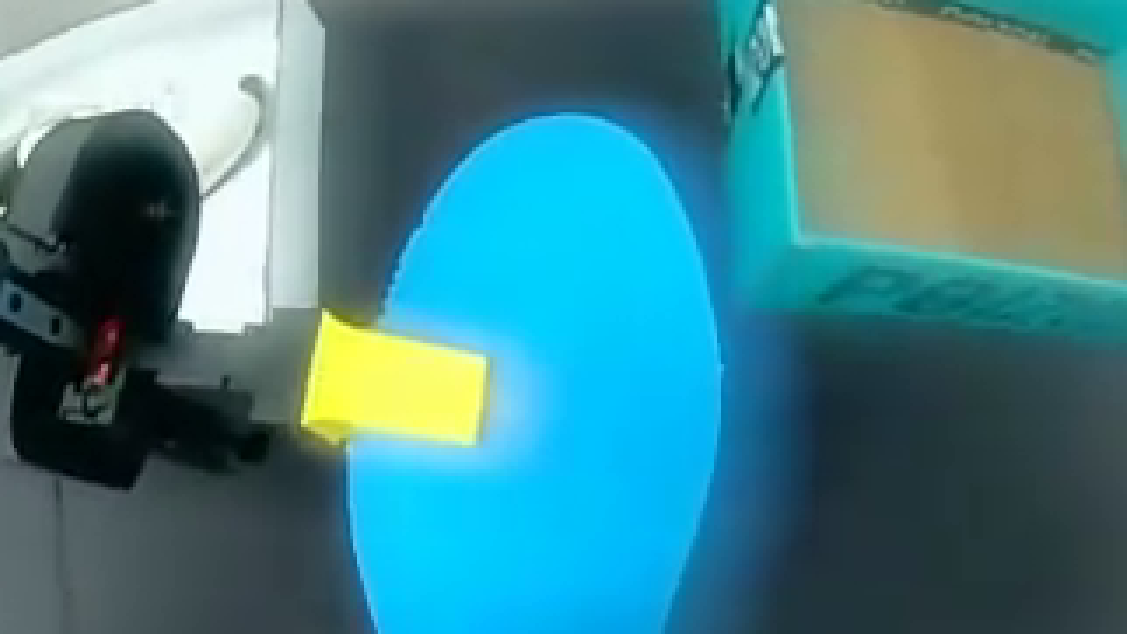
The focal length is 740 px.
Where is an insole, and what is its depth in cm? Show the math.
Position in the image: (544, 530)
Endpoints: (352, 529), (685, 572)
Size in pixels = √((685 - 352)² + (572 - 529)²) = 336 px
True size ≈ 8.0 cm
Distance = focal length · true size / size in pixels = 740 · 8.0 / 336 = 17.6 cm
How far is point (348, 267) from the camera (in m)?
0.533
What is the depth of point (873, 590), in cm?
51.0
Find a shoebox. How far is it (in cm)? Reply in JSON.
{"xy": [978, 106], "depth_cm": 50.8}
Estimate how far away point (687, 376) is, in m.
0.176
